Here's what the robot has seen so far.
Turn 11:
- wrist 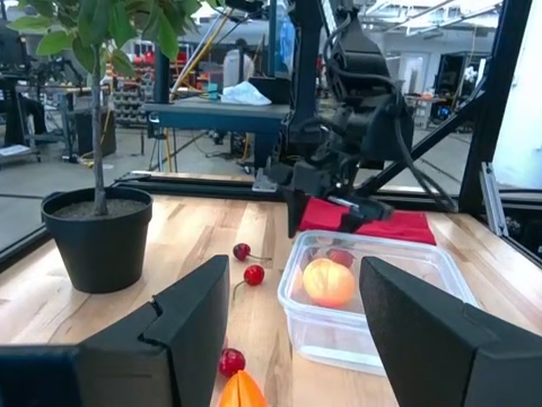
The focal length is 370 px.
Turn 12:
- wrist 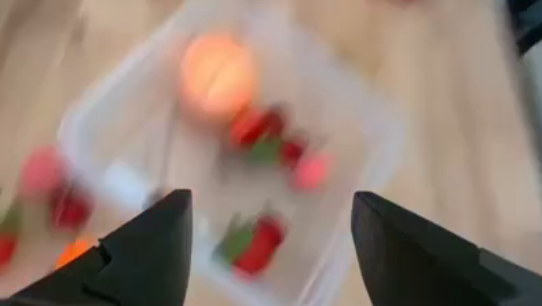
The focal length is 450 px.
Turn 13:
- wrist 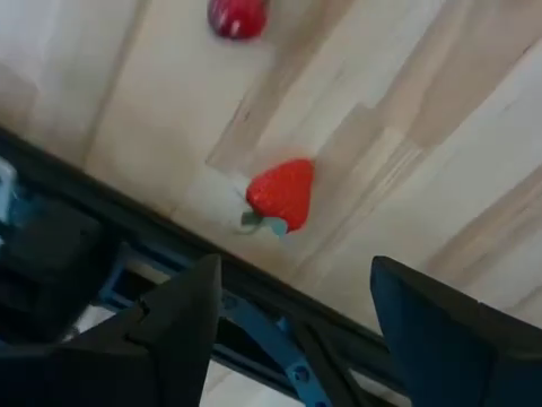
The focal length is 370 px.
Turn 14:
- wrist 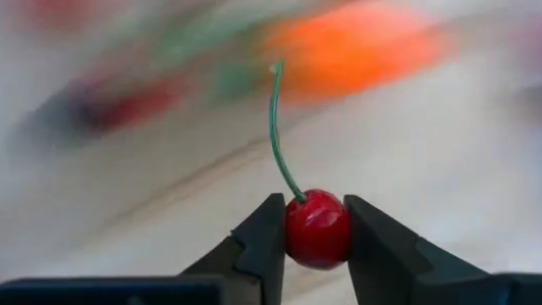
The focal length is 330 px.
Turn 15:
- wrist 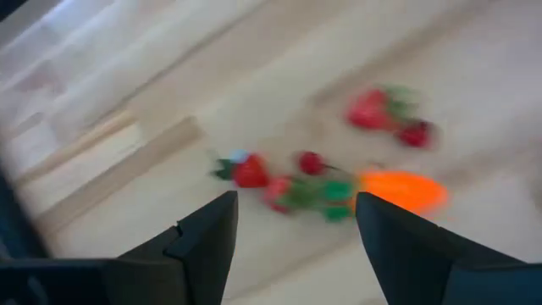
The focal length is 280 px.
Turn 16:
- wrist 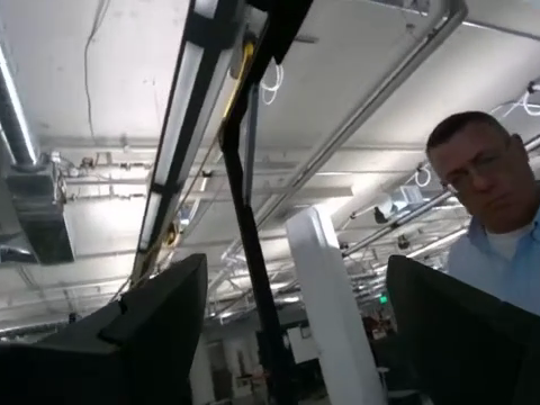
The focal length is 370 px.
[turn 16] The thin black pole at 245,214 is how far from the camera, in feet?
3.1
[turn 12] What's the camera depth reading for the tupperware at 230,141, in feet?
1.2
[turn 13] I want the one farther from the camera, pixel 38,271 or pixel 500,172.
pixel 500,172
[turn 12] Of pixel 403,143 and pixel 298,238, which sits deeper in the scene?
pixel 403,143
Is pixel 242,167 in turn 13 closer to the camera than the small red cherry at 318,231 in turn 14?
No
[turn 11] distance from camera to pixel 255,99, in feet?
3.9
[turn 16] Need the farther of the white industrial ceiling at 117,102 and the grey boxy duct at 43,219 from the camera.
grey boxy duct
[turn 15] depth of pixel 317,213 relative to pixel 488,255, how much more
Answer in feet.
0.6
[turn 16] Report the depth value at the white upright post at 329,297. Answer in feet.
12.1
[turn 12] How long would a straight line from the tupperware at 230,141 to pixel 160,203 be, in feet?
0.8
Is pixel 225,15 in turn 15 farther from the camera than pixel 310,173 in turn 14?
Yes
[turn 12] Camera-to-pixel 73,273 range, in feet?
0.2
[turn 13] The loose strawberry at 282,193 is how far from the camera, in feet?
0.6
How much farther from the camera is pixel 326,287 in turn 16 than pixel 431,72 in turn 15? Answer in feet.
11.5
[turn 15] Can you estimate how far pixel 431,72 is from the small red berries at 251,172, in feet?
0.6
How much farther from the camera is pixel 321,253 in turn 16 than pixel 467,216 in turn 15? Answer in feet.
12.1
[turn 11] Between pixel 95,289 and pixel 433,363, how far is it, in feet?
1.4
